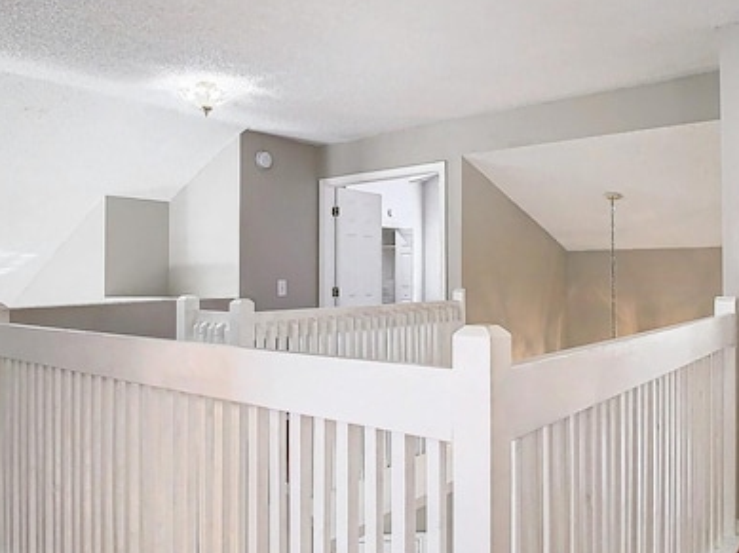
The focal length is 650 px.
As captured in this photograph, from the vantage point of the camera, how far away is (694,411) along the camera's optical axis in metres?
2.24

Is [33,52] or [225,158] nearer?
[33,52]

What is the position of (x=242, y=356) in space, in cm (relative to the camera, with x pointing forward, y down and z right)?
(148, 18, -29)

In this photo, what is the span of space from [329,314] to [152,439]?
1703 millimetres

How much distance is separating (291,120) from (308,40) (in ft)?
4.84

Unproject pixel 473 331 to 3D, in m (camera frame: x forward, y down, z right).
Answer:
(1.09, 0.09, 0.17)

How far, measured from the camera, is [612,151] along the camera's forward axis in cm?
400

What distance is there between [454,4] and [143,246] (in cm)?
327

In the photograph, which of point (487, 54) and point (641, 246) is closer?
point (487, 54)

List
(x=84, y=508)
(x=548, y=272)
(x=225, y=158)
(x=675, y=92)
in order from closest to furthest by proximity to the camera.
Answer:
1. (x=84, y=508)
2. (x=675, y=92)
3. (x=225, y=158)
4. (x=548, y=272)

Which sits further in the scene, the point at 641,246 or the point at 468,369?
the point at 641,246

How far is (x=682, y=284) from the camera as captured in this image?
17.0 feet

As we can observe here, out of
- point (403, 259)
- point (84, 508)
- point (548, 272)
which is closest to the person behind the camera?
point (84, 508)

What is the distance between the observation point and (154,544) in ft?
5.49

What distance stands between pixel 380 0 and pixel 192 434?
1.78 metres

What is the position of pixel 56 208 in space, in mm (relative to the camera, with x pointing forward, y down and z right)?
(4548, -477, -2191)

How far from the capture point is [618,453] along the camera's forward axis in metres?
1.60

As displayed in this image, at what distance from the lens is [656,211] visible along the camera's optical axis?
15.4 feet

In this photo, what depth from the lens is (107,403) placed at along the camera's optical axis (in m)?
1.84

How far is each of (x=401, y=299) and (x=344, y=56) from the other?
14.5ft

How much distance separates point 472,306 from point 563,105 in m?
1.48

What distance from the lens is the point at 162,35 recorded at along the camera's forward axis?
9.30 feet

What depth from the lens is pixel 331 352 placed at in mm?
3316
